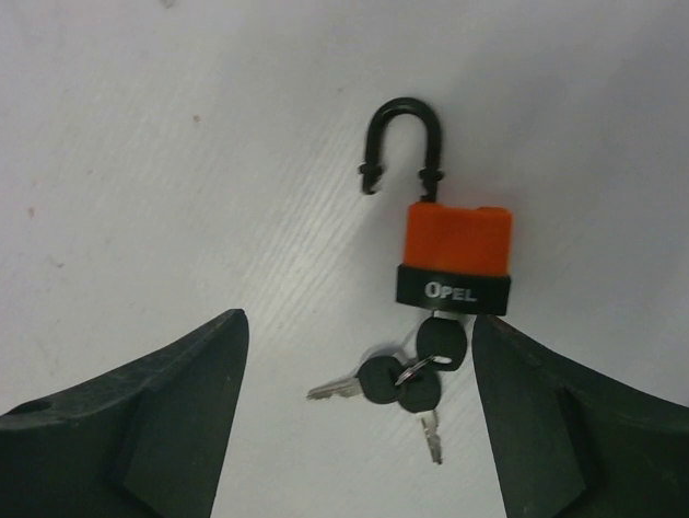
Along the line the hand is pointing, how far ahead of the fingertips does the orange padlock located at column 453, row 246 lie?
42 mm forward.
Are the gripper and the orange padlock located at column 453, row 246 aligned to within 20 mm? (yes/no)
No
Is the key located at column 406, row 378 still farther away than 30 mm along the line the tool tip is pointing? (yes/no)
No
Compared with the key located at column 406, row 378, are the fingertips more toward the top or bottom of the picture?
Top.
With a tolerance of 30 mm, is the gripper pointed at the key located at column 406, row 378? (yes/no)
No
